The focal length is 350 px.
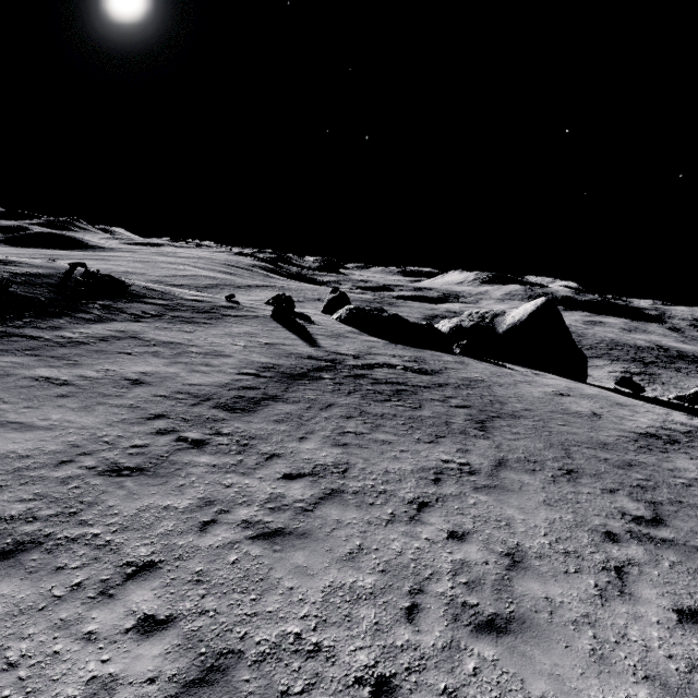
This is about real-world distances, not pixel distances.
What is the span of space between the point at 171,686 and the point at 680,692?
23.4 ft

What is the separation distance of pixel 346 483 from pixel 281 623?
379 centimetres

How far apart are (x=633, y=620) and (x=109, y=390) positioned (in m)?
14.9

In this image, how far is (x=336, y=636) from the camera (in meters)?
5.21

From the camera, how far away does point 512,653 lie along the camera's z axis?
209 inches

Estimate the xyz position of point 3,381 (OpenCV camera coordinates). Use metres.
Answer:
(-11.53, 1.07, 11.66)

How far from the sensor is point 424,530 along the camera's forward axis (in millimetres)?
7637

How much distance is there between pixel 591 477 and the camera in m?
10.9

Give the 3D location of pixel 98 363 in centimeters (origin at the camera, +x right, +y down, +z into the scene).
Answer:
(-1016, 60, 1417)

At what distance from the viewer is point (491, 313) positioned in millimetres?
34406

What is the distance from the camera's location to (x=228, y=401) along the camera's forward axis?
41.1 ft

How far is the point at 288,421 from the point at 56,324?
14.6 metres

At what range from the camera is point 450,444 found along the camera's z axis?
38.5ft

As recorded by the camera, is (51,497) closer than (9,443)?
Yes

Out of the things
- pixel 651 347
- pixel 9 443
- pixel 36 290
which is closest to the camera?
pixel 9 443

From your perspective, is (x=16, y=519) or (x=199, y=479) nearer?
(x=16, y=519)

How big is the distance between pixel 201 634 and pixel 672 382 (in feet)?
223

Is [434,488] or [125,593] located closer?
[125,593]

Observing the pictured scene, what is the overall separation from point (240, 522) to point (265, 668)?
2.77m

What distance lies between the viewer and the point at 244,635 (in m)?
5.04

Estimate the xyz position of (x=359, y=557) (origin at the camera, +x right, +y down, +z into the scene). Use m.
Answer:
(0.20, 4.00, 6.68)

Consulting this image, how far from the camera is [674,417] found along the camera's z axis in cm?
1952

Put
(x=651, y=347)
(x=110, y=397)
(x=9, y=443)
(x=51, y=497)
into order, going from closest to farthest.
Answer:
(x=51, y=497) → (x=9, y=443) → (x=110, y=397) → (x=651, y=347)
